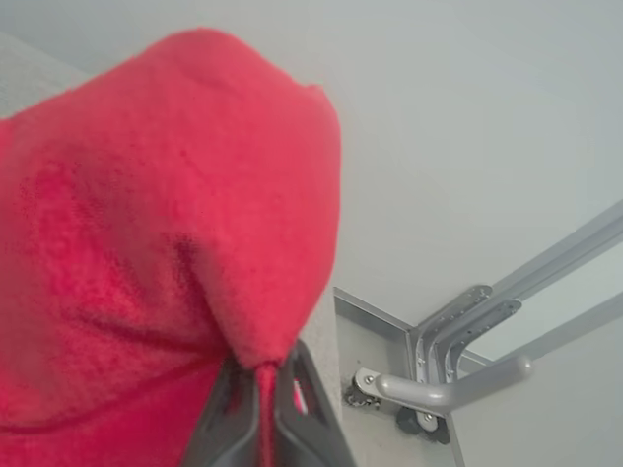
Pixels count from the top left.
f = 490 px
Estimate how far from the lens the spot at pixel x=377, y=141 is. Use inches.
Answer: 27.1 in
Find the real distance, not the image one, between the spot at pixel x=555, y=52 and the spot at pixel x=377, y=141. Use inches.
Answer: 8.6 in
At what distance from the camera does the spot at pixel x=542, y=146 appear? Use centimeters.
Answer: 68.3 cm
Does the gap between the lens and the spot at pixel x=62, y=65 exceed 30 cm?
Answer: Yes
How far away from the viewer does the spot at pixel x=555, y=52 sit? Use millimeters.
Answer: 607 mm
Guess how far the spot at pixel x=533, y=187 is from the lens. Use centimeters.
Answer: 72.6 cm
